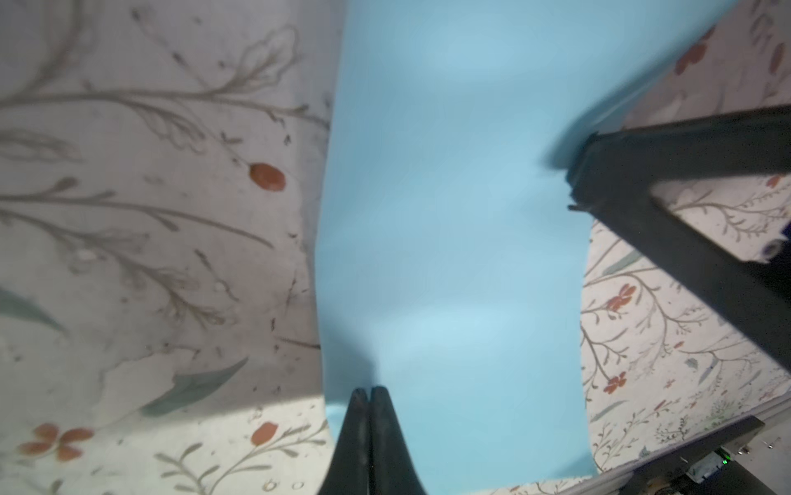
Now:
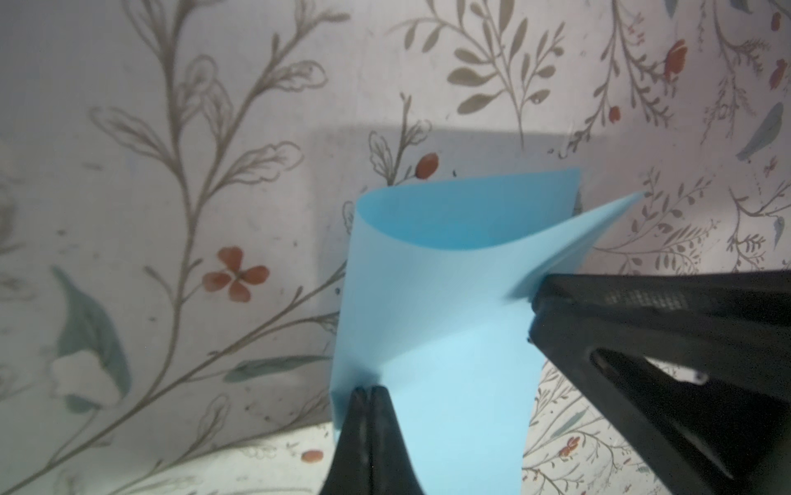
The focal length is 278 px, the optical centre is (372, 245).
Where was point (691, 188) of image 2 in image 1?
out of view
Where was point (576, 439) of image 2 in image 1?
[631, 289]
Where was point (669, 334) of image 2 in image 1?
moved
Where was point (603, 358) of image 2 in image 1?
moved
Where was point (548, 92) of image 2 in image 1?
out of view
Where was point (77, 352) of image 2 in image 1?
out of view
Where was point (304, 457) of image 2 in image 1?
[255, 176]
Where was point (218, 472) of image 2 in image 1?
[110, 154]
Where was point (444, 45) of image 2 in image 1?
out of view
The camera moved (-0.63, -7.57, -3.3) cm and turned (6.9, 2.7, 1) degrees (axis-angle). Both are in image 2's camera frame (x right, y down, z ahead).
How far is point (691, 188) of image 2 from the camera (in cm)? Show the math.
In image 1: out of view, so can't triangulate
Depth ≈ 12.7 cm
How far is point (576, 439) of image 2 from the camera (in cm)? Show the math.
In image 1: (631, 289)
Lens distortion: small, but non-square pixels can throw off triangulation
Depth ≈ 16.6 cm
